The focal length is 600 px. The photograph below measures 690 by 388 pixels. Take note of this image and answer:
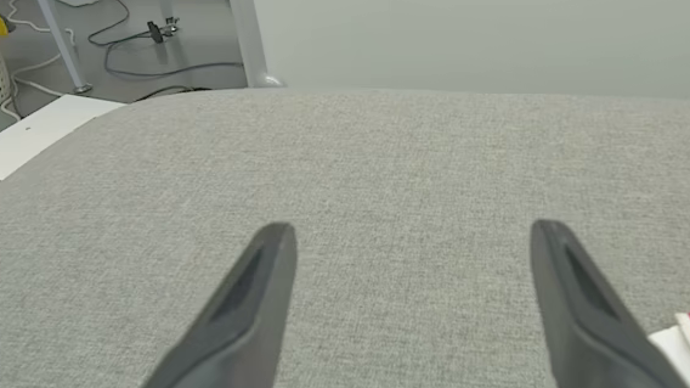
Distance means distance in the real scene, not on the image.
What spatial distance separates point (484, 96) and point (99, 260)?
0.25 meters

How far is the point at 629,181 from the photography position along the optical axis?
0.28 metres

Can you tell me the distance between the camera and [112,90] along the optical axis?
4.363 feet

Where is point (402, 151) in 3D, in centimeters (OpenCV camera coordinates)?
(3.2, -2.3, 32.1)

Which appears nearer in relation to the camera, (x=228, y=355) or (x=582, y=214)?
(x=228, y=355)

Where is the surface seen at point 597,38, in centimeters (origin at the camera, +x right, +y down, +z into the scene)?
(24.5, -15.2, 55.9)

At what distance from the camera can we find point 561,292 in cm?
8.7

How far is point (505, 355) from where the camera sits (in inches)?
8.04

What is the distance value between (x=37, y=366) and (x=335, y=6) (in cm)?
49.1

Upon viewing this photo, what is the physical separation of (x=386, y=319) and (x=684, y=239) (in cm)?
13.0

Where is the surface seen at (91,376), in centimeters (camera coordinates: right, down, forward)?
(-9.4, 6.8, 22.6)

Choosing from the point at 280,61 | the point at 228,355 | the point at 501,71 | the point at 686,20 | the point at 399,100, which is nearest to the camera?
the point at 228,355

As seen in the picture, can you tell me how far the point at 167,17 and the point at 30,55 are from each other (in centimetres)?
34.5

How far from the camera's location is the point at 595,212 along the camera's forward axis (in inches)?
10.19

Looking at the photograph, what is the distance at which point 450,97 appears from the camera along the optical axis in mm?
384

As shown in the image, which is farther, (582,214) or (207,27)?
(207,27)

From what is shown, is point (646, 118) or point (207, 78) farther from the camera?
point (207, 78)

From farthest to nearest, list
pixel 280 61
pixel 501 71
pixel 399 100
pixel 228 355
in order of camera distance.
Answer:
pixel 280 61 → pixel 501 71 → pixel 399 100 → pixel 228 355

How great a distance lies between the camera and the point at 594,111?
0.35m

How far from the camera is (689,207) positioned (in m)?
0.25

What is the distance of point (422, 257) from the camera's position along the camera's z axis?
0.25m

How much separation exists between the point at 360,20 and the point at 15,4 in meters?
1.71

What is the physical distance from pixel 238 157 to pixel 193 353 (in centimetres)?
27.0
